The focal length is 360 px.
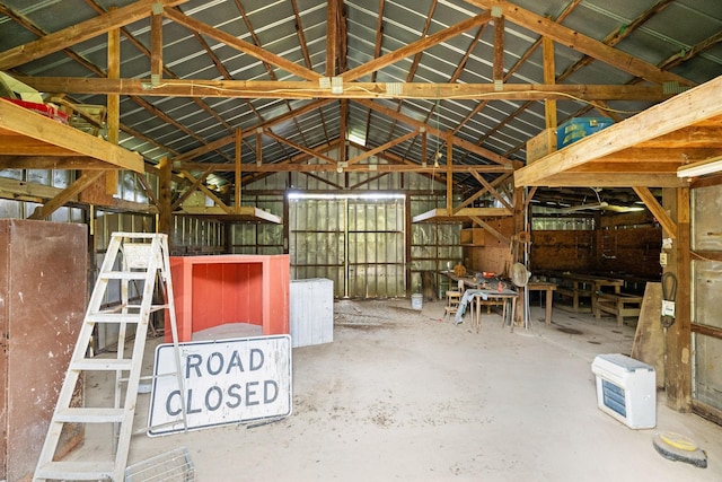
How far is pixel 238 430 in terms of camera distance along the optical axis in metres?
3.83

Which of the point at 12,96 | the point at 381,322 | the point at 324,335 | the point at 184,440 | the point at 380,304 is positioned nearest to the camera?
the point at 12,96

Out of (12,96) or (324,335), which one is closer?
(12,96)

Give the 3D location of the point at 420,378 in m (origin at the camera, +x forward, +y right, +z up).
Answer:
(5.33, 0.87, -2.02)

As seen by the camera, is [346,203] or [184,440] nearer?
[184,440]

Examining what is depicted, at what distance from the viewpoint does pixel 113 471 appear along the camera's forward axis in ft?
8.44

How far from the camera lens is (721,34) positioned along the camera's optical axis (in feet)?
12.2

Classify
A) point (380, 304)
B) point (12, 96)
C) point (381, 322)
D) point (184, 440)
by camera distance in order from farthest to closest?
1. point (380, 304)
2. point (381, 322)
3. point (184, 440)
4. point (12, 96)

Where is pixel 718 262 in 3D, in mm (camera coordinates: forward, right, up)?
(3939, 3882, -233)

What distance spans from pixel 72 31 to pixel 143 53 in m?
1.00

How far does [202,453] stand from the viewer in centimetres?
341

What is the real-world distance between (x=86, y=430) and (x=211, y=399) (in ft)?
4.38

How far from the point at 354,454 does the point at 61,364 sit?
2.77 meters

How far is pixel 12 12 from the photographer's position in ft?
12.0

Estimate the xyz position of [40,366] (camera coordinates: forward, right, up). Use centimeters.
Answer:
(302, -267, -104)

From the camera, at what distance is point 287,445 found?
356cm

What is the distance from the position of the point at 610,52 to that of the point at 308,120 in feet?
25.1

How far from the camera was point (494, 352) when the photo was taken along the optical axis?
21.5 ft

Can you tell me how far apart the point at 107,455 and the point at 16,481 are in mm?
670

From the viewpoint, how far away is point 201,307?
19.2 ft

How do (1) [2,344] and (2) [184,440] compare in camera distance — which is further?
(2) [184,440]

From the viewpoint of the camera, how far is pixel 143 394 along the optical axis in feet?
15.4

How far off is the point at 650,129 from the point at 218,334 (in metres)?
5.34
